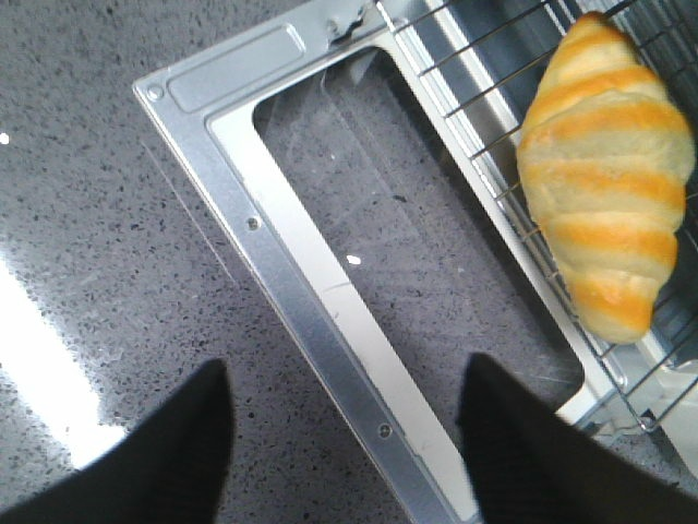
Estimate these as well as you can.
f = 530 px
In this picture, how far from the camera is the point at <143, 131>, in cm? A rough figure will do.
28 centimetres.

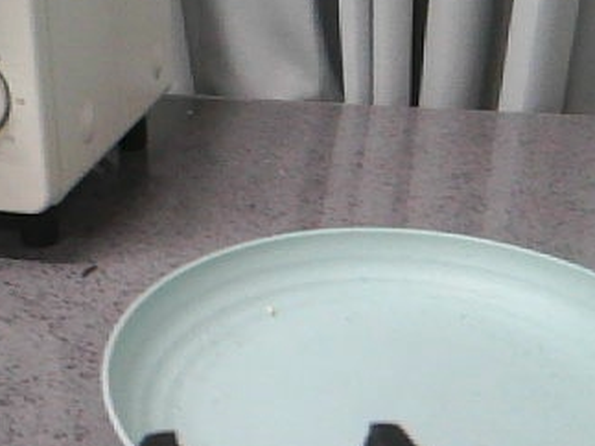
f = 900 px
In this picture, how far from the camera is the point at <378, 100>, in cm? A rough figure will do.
68 centimetres.

